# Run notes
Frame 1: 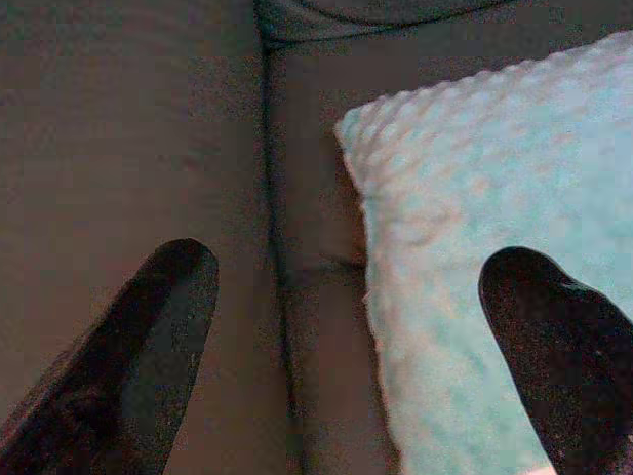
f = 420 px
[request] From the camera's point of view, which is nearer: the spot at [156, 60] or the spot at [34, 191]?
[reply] The spot at [34, 191].
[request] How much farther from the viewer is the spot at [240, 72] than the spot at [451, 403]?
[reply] 4.6 inches.
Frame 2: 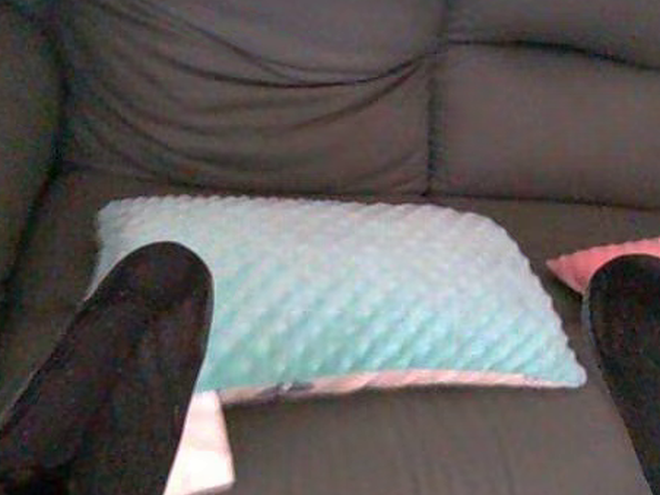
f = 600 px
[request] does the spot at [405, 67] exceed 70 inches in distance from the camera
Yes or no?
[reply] No.
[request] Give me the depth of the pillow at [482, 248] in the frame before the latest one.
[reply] 8.1 inches.
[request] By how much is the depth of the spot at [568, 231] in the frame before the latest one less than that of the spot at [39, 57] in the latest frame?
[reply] 19.4 inches.
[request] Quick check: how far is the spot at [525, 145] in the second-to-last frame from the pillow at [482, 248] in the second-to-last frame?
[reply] 2.4 inches.
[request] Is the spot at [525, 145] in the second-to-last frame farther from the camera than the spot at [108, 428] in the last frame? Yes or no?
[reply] Yes.
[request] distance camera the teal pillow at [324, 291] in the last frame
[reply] 18.9 inches.
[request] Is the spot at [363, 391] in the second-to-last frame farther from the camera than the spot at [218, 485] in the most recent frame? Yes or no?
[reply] No.
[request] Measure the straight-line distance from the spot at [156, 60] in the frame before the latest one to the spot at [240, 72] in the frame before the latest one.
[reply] 2.6 inches.
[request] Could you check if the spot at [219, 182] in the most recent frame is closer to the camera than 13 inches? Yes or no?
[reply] No.
